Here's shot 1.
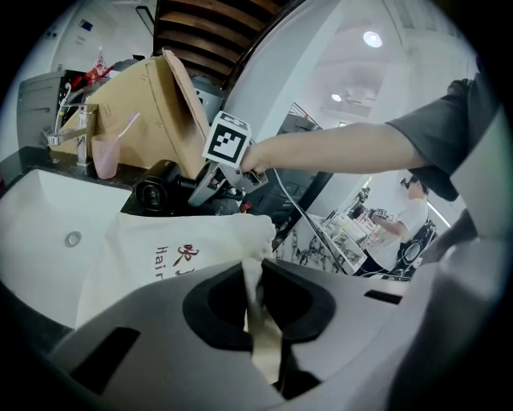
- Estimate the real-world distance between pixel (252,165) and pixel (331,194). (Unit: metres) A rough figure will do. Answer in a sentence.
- The actual distance between pixel (252,165) and pixel (331,194) is close to 1.06 m.
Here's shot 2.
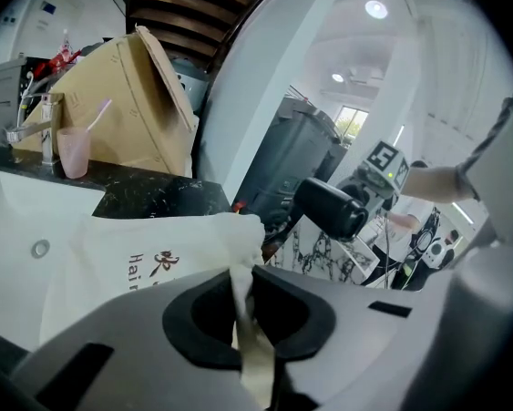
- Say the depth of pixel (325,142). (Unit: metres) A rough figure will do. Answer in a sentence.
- The camera is separated from pixel (325,142) by 0.87 m.
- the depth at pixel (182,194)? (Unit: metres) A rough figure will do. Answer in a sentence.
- Along the camera's viewing axis, pixel (182,194) is 0.30 m out.
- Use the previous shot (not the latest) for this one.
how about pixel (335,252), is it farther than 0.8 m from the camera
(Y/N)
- N
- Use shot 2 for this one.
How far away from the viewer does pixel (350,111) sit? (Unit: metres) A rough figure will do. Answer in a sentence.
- The range from the camera to pixel (350,111) is 4.07 m.
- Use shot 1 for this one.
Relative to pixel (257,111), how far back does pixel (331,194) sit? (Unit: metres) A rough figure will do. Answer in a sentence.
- The offset in depth of pixel (331,194) relative to pixel (257,111) is 0.39 m.
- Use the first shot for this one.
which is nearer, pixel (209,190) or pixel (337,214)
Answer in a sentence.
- Comparing pixel (209,190) with pixel (337,214), the nearer to the camera is pixel (209,190).
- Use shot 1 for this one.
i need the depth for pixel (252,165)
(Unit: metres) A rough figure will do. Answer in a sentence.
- Pixel (252,165) appears at a camera distance of 0.23 m.
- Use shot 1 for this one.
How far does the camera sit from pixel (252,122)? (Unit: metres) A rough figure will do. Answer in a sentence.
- The depth of pixel (252,122) is 0.65 m.
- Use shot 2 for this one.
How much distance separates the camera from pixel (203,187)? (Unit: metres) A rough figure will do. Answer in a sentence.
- Pixel (203,187) appears at a camera distance of 0.37 m.
